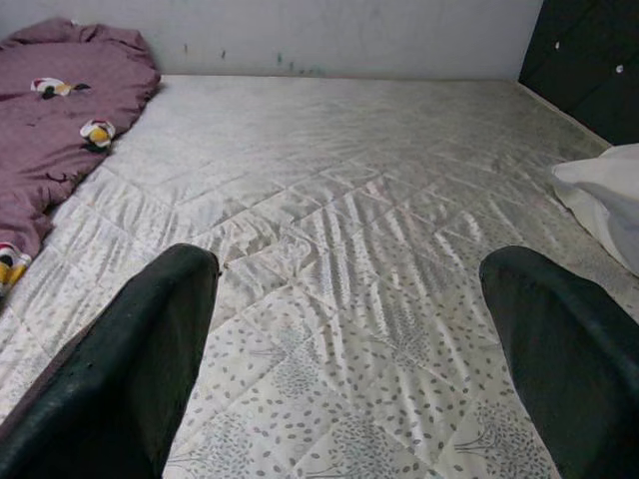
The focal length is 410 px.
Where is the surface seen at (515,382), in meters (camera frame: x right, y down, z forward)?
(0.045, 0.033, 0.092)

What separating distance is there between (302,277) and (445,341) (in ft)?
0.73

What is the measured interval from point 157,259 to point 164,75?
1.44 meters

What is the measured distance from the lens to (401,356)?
51.0cm

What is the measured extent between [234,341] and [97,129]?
0.67 m

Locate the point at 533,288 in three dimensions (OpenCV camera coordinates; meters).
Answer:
(0.044, 0.011, 0.083)

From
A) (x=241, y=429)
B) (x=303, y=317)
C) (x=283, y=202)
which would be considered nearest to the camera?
(x=241, y=429)

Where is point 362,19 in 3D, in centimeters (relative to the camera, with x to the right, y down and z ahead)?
(13.8, -69.9, 130.0)

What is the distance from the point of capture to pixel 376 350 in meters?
0.52

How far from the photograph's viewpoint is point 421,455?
1.368 feet

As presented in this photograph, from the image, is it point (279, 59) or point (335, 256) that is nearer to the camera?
point (335, 256)

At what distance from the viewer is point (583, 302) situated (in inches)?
2.84

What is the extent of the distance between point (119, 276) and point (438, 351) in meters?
0.47

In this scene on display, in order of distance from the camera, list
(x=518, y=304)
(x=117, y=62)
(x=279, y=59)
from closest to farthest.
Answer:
(x=518, y=304)
(x=117, y=62)
(x=279, y=59)

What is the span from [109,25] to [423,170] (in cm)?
108.1

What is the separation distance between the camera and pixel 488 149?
99.9cm

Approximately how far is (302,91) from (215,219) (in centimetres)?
69.8

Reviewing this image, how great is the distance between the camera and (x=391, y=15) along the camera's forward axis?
4.259 ft

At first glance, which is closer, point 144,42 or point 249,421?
point 249,421

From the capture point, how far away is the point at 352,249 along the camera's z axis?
671mm

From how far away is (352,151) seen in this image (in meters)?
0.95

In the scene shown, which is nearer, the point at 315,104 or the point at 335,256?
the point at 335,256

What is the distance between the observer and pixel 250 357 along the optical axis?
0.50 meters
